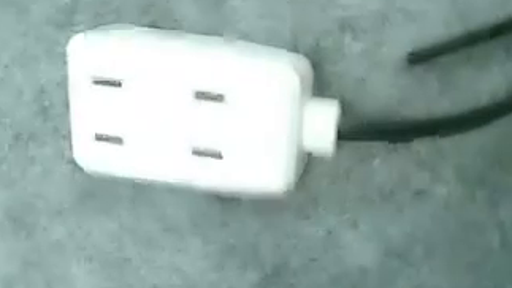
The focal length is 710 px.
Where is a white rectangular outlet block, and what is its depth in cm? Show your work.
Position in the image: (187, 111)
Edges: (68, 94), (335, 131)
Span in pixels = sqrt((335 - 68)^2 + (131 - 94)^2) = 270 px
True span: about 5.7 cm
Depth = focal length * true span / span in pixels = 710 * 5.7 / 270 = 15.0 cm
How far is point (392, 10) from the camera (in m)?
0.177
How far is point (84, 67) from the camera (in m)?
0.149
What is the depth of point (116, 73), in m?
0.148
